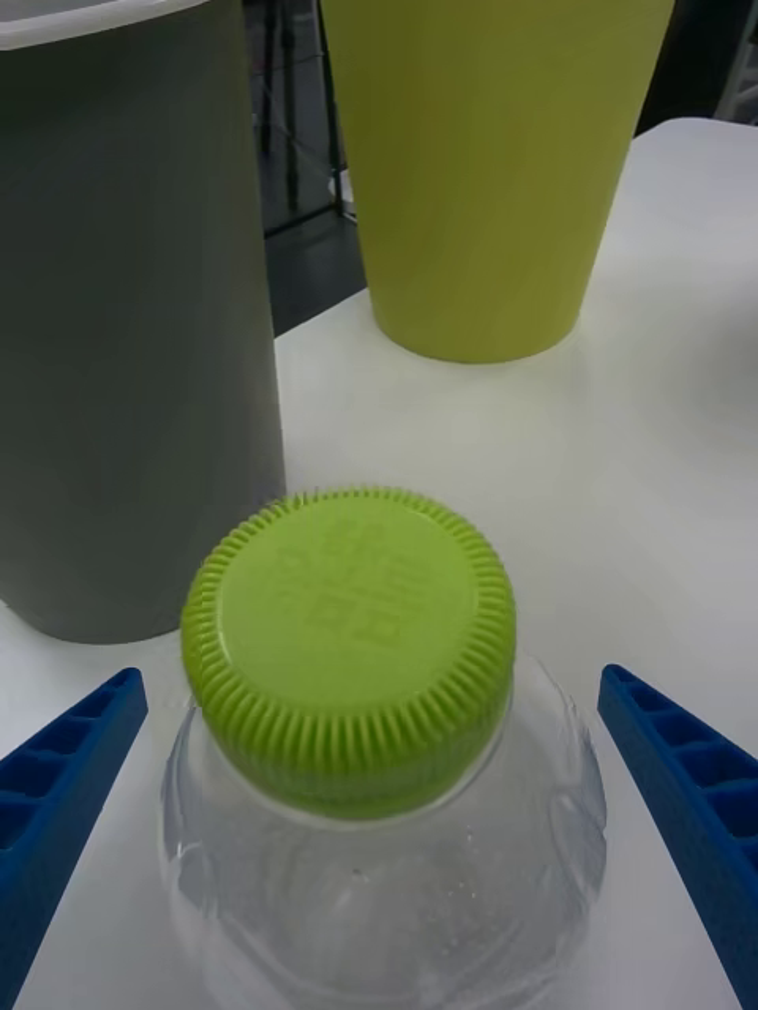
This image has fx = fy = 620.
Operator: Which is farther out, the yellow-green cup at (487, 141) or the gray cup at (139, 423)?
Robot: Looking at the yellow-green cup at (487, 141) and the gray cup at (139, 423), the one further back is the yellow-green cup.
